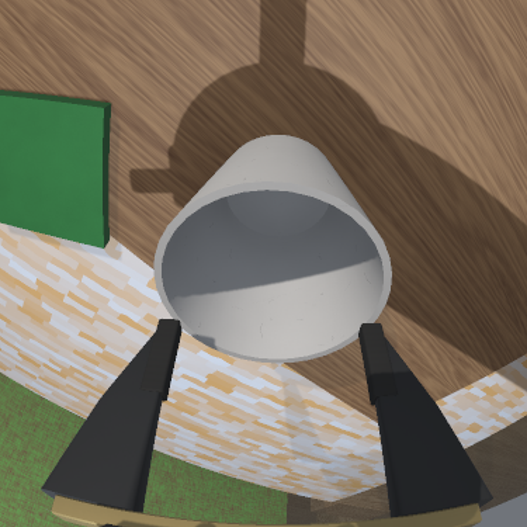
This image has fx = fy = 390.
Does the extended centerline of the gripper come within 1 centimetre of the cup? Answer yes or no.
=> No
Determine if the end effector, advanced 12 centimetres along its pointing direction, would still be short of the cup. Answer yes or no.
=> No
How close are the fingertips to the tile, distance-wise? I need it in centimetres. No need to be exact. Just the number.
=> 16
Is pixel <194, 397> at a distance of less than 13 centimetres from the tips of the gripper fingers? Answer yes or no.
=> No
